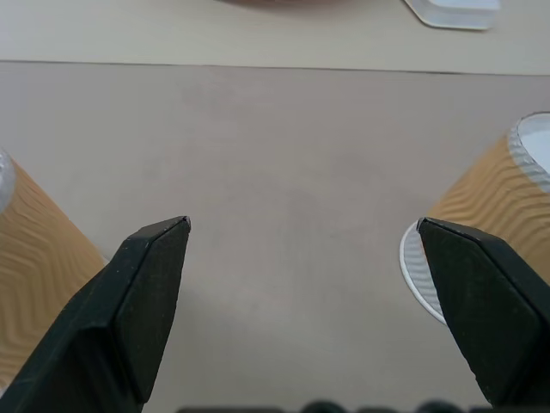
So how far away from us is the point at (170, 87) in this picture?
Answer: About 26.3 centimeters from the camera.
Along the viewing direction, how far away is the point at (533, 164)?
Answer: Maybe 12.2 centimeters.
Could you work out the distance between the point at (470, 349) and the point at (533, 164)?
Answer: Approximately 8.2 centimeters.
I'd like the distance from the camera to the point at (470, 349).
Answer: About 7.7 centimeters from the camera.
